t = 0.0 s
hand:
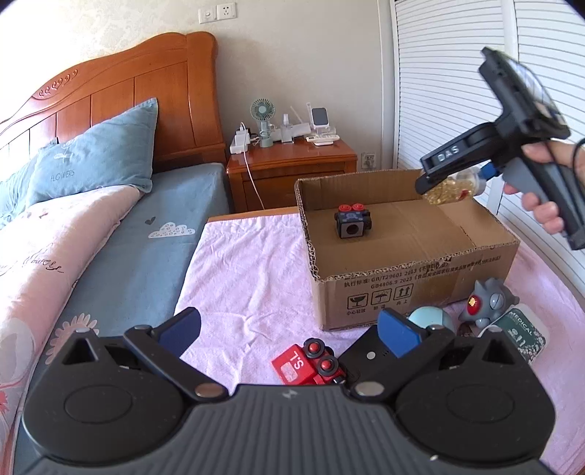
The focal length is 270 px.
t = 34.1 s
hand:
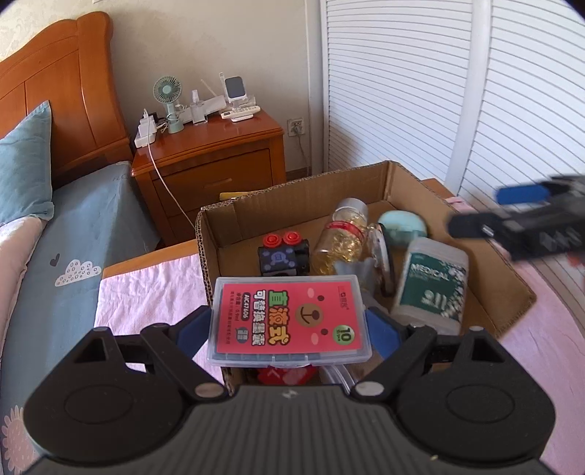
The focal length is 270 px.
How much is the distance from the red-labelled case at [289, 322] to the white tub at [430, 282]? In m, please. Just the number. 0.135
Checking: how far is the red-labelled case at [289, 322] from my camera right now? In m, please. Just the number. 0.138
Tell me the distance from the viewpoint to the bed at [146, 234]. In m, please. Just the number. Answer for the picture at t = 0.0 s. 0.644
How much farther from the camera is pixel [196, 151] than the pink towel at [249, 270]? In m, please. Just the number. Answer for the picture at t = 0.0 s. 0.662
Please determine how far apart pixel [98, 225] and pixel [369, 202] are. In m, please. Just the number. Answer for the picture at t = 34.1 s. 0.595
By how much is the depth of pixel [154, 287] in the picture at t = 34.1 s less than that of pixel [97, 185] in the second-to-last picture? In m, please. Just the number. 0.476
